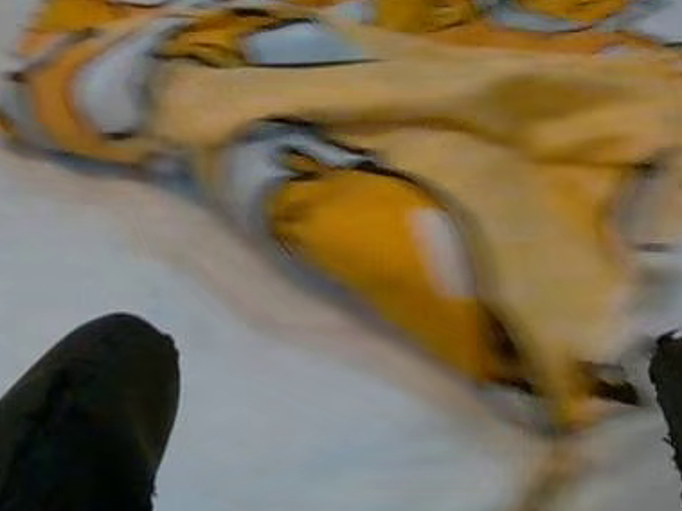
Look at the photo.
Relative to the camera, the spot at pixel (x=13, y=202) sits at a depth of 49.2 centimeters.
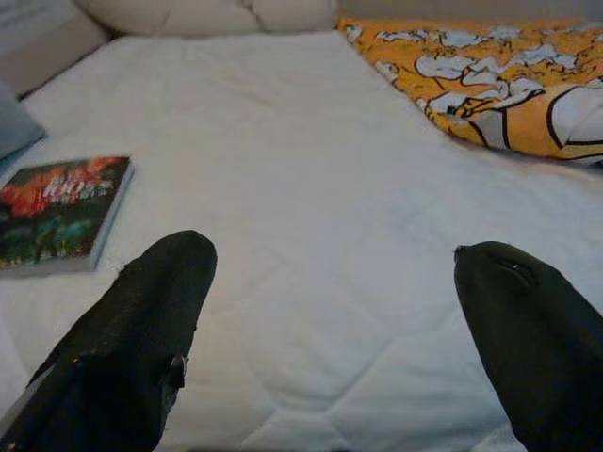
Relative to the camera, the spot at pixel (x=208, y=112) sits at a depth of 68.0 centimeters.
